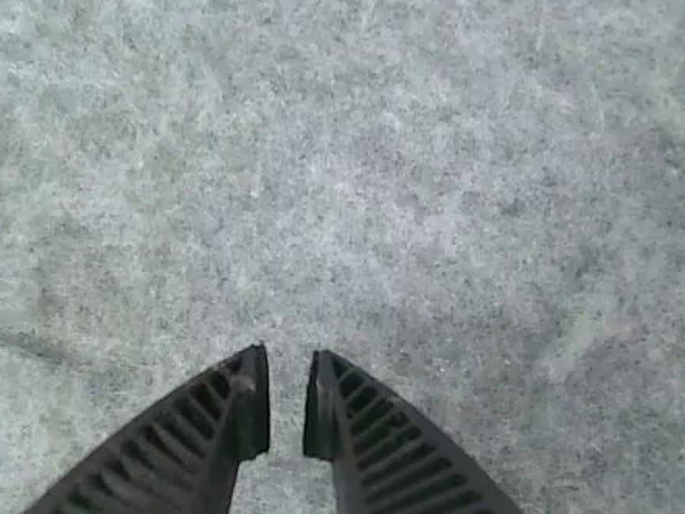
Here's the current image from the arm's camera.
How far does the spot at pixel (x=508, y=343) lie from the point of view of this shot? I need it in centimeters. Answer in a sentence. From the viewpoint of this photo, the spot at pixel (x=508, y=343) is 16.1cm away.
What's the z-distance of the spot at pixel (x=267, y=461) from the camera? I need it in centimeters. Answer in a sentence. The spot at pixel (x=267, y=461) is at a depth of 15.3cm.
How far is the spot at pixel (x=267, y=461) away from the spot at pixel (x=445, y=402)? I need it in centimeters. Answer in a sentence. The segment joining the spot at pixel (x=267, y=461) and the spot at pixel (x=445, y=402) has a length of 4.1cm.
